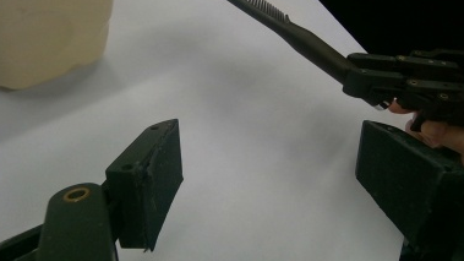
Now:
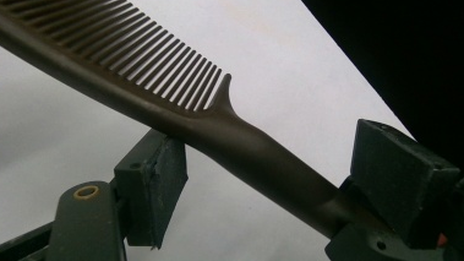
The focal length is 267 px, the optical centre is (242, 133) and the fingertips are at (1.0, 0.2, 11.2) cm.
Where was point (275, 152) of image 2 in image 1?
[315, 40]
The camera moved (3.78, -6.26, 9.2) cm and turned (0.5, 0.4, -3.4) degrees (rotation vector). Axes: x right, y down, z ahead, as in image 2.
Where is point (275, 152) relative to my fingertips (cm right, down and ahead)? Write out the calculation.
Same point in image 1: (315, 40)
Lens distortion: small
Without the rotation = (315, 40) rotated by (-0.5, -0.4, 3.4) degrees = (318, 47)
Disparity in y = 47 - 152 = -105 px
Pixels from centre = 47 - 133 = -86 px
Depth = (focal length * move down - pixels from centre * move ahead) / disparity = (267 * (-6.26) - (-86) * 9.2) / (-105) = (-1671.42 - (-791.2)) / (-105) = -880.22 / (-105) = 8.4 cm
Right of the camera = (x - centre x) * depth / focal length = (275 - 242) * 8.4 / 267 = 1.0 cm
Down from the camera = (y - centre y) * depth / focal length = (152 - 133) * 8.4 / 267 = 0.6 cm
From the fingertips = (right, down, depth) - fingertips = (1.0, 0.6, 8.4) - (1.0, 0.2, 11.2) = (0.0, 0.4, -2.8) cm
Between the fingers? maybe
